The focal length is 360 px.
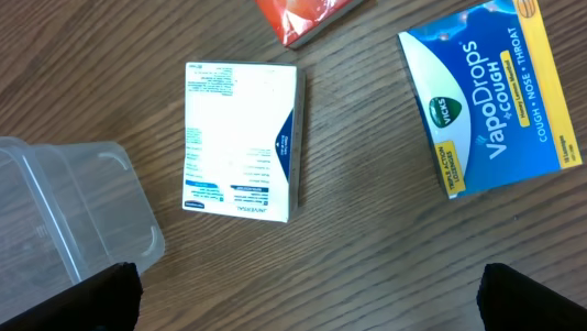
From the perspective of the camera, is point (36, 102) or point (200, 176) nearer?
point (200, 176)

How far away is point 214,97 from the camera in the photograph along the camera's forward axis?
24.8 centimetres

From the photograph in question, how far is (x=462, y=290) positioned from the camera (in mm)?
264

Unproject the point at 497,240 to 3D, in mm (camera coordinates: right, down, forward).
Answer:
(147, 54, 252)

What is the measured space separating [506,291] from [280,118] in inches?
7.14

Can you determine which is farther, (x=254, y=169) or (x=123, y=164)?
(x=123, y=164)

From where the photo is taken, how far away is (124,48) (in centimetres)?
30.1

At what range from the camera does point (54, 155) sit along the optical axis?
24.3 cm

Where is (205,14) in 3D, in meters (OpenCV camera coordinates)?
(-0.070, -0.119, 0.279)

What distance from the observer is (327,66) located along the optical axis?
26.2cm

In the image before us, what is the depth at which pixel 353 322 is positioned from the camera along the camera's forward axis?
29.1cm

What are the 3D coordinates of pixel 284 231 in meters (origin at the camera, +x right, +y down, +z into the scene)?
(-0.007, 0.053, 0.292)

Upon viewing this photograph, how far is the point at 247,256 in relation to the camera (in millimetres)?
304

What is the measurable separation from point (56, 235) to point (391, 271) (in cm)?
23.0

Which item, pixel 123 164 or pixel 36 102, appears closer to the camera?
pixel 123 164

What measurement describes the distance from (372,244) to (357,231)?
1.5 centimetres

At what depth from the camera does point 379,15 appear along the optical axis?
0.247 m

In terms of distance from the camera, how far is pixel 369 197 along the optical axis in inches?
10.64

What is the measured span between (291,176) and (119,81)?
0.579 feet

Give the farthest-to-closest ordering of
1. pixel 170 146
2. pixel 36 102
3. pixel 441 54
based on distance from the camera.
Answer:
1. pixel 36 102
2. pixel 170 146
3. pixel 441 54

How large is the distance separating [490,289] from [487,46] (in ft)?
0.571

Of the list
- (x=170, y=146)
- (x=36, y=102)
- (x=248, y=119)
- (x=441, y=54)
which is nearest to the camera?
(x=441, y=54)

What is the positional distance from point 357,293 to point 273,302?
0.238 ft
